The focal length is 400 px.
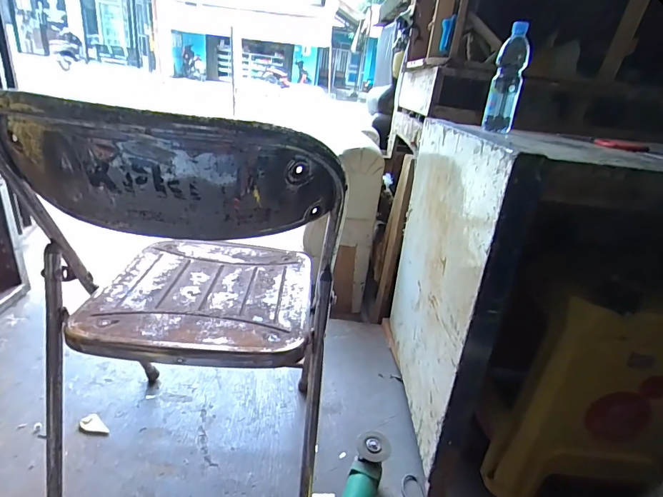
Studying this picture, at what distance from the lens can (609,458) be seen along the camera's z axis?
30.19 inches

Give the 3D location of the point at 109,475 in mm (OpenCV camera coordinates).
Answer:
(-453, 463, 814)

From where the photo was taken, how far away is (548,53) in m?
1.189

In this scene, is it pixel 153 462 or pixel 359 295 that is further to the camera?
pixel 359 295

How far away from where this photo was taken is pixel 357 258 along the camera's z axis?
1555 millimetres

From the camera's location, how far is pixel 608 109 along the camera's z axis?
1.073 meters

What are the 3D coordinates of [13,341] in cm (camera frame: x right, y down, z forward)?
(-89.5, 26.3, 112.3)

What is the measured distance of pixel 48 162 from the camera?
41.9cm

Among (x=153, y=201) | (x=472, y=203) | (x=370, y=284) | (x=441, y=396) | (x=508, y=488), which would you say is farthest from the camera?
(x=370, y=284)

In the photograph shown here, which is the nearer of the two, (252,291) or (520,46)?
(252,291)

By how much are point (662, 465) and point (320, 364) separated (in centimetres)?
71.2

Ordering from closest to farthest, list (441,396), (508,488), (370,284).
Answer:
(441,396) → (508,488) → (370,284)

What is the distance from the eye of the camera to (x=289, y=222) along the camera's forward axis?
1.603ft

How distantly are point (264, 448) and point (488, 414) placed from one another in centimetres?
51.1

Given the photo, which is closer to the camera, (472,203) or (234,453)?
(472,203)

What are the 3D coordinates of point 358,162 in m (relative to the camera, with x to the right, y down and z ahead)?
(0.092, -0.296, 1.371)

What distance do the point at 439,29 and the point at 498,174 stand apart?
792 millimetres

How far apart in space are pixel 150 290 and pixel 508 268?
1.997 ft

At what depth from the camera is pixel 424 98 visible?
126.8 centimetres

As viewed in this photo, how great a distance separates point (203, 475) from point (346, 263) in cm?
88.3

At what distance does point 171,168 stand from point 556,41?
1.239 meters

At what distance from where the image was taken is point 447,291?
2.611ft

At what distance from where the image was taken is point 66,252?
611mm
